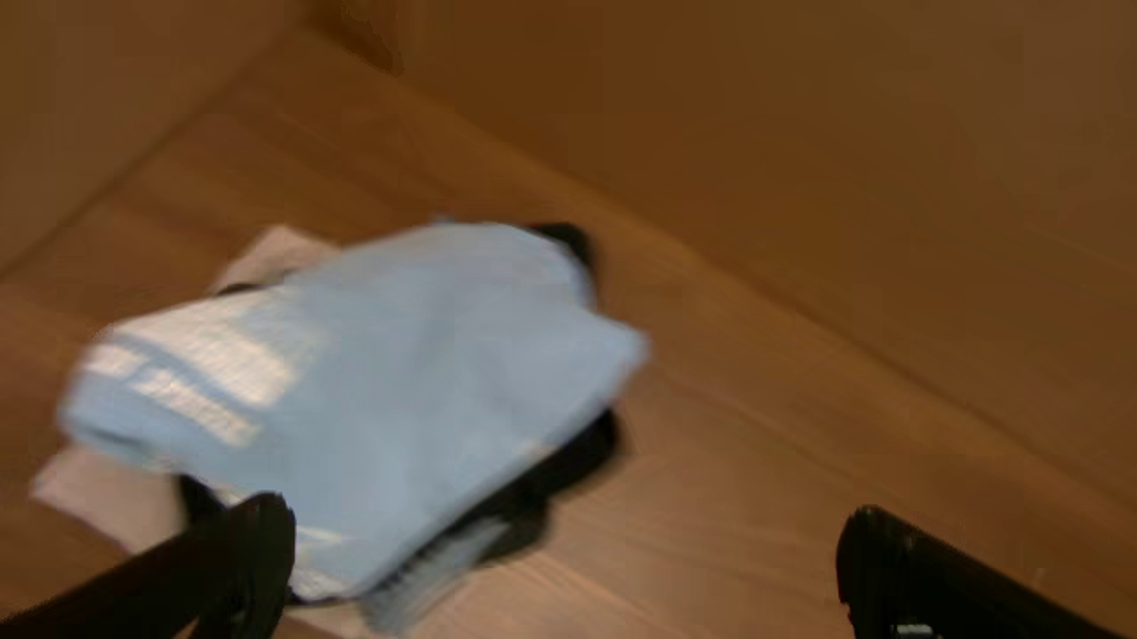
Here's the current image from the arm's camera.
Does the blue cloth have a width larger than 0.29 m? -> No.
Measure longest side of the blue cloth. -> About 0.218 m.
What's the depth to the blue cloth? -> About 0.296 m.
